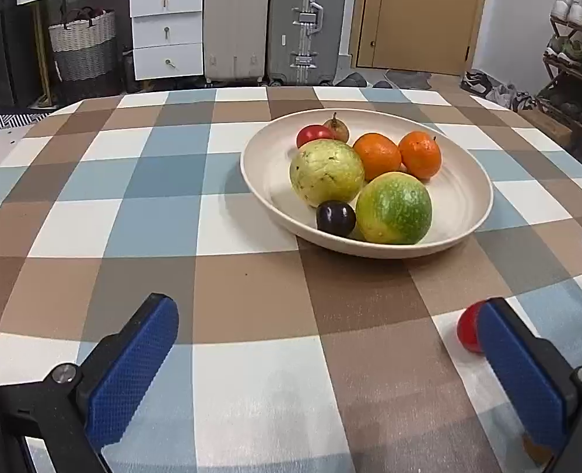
Looking at this photo, what's the depth of the cream bowl @ (477, 190)? In centimetres, please.
Answer:
The z-distance from the camera to the cream bowl @ (477, 190) is 26.1 cm.
Looking at this photo, is the spot at (370, 63) or the spot at (544, 322) farther from where the picture was taken?
Answer:
Of the spot at (370, 63) and the spot at (544, 322), the one farther from the camera is the spot at (370, 63).
What distance is the spot at (225, 260) from the camera at? In centimetres, please.
Answer:
The spot at (225, 260) is at a depth of 22.1 cm.
Which is nearer in depth, the spot at (533, 78) or the spot at (570, 387)?
Answer:
In this photo, of the spot at (533, 78) and the spot at (570, 387), the one closer to the camera is the spot at (570, 387).
From the viewpoint of this shot, is the spot at (272, 258) under 50 cm away?
Answer:
Yes
From this vantage point, how far off is the spot at (338, 284)? In centimetres, please.
Answer:
The distance from the camera to the spot at (338, 284) is 21.0 cm.
